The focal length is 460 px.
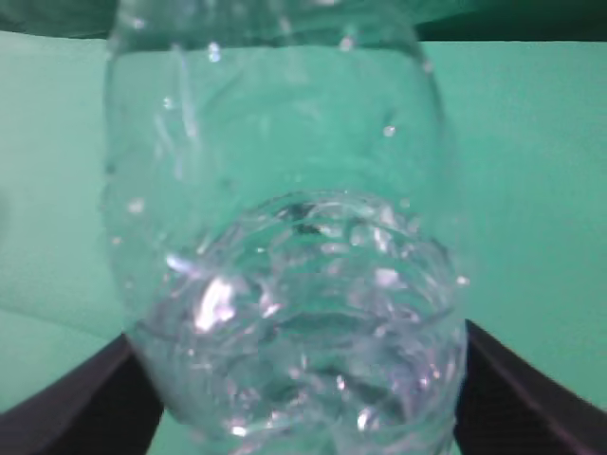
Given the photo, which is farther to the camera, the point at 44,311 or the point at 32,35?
the point at 32,35

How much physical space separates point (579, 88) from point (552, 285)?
7.10 inches

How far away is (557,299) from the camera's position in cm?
19.3

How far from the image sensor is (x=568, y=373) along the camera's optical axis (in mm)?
169

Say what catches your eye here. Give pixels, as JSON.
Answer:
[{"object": "bottle", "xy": [285, 238]}]

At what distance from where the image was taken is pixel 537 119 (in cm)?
29.5

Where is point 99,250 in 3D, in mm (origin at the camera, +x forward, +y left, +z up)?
(263, 116, -22)

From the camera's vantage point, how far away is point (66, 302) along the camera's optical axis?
23.5cm

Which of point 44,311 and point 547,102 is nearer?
point 44,311

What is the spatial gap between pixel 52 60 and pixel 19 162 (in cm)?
21.9

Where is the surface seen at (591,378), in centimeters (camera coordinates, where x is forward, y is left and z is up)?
(16.6, -10.1, -5.9)

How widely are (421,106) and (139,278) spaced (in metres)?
0.22

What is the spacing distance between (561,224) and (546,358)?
0.08 meters

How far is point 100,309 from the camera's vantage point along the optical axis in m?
0.23

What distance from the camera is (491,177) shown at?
0.852 ft

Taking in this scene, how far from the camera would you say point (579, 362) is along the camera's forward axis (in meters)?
0.17

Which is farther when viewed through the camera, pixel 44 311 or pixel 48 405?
pixel 44 311

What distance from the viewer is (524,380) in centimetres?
8.6
